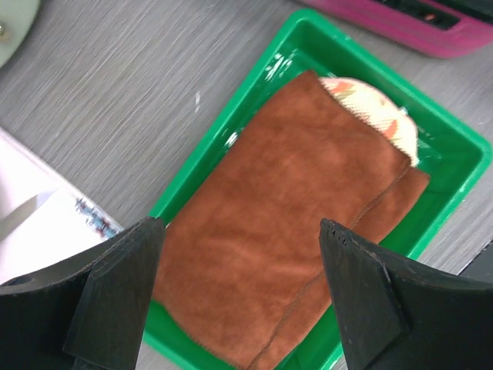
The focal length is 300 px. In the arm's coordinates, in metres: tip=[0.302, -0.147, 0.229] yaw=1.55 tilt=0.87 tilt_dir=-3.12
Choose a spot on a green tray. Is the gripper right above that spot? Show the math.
Green tray: at (454, 153)
Going straight down, the gripper lands at: (248, 204)
Offset right in the image ~ 0.222 m
Offset up in the image ~ 0.053 m
Image right, in the arm's axes = (cos(yaw), sin(yaw)) = (cos(1.55), sin(1.55)) = (0.021, 1.000)
Image up, in the arm's axes = (-sin(yaw), cos(yaw)) = (-1.000, 0.021)
Move = offset right * image right + offset up * image up = 0.222 * (0.021, 1.000) + 0.053 * (-1.000, 0.021) = (-0.048, 0.223) m
Goal = tip + move = (0.302, -0.147) + (-0.048, 0.223) = (0.254, 0.076) m
Length of the move = sqrt((-0.048)**2 + 0.223**2) = 0.228 m
Lined up (within 0.02 m)? 0.228 >= 0.02, so no
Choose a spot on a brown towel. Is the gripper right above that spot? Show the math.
Brown towel: at (240, 281)
Going straight down, the gripper lands at: (248, 204)
Offset right in the image ~ -0.007 m
Offset up in the image ~ -0.079 m
Image right, in the arm's axes = (cos(yaw), sin(yaw)) = (cos(1.55), sin(1.55)) = (0.021, 1.000)
Image up, in the arm's axes = (-sin(yaw), cos(yaw)) = (-1.000, 0.021)
Move = offset right * image right + offset up * image up = -0.007 * (0.021, 1.000) + (-0.079) * (-1.000, 0.021) = (0.079, -0.009) m
Goal = tip + move = (0.302, -0.147) + (0.079, -0.009) = (0.381, -0.156) m
Length of the move = sqrt(0.079**2 + (-0.009)**2) = 0.080 m
Lined up (within 0.02 m)? 0.080 >= 0.02, so no
